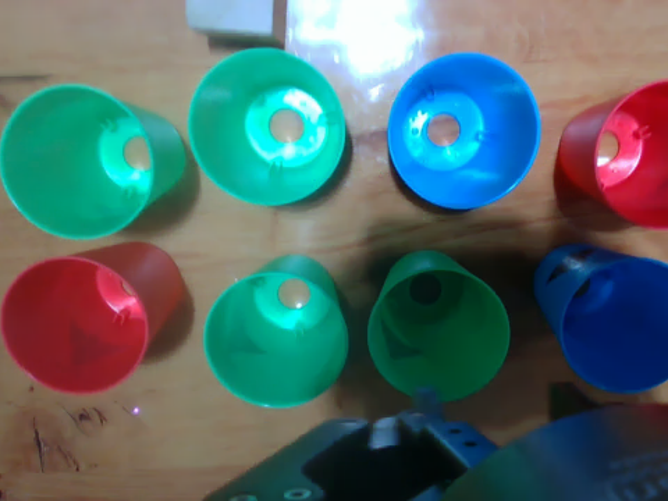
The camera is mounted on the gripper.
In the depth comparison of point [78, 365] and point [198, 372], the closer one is point [78, 365].
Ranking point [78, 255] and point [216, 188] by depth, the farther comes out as point [216, 188].
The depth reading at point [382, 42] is 393 mm.
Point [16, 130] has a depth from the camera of 327 mm.
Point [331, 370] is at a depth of 348 mm.
